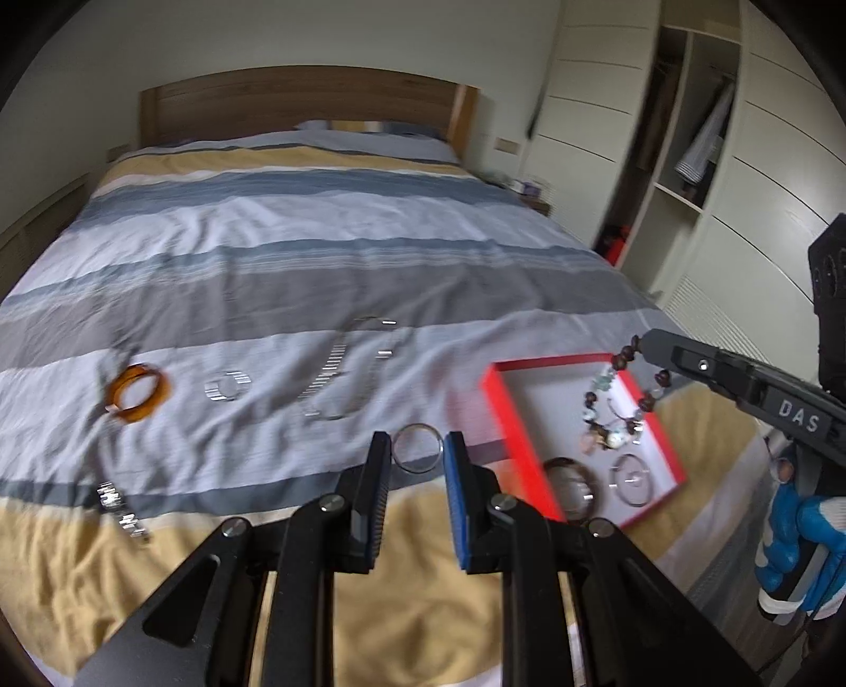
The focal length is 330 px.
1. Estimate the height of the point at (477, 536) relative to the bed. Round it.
17 centimetres.
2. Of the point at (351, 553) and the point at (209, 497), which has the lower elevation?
The point at (209, 497).
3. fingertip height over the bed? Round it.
14 centimetres.
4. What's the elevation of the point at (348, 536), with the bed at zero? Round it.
17 centimetres.
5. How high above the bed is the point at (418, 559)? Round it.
0 centimetres.
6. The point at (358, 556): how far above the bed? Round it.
17 centimetres.
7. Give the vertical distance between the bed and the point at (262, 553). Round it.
17 centimetres.
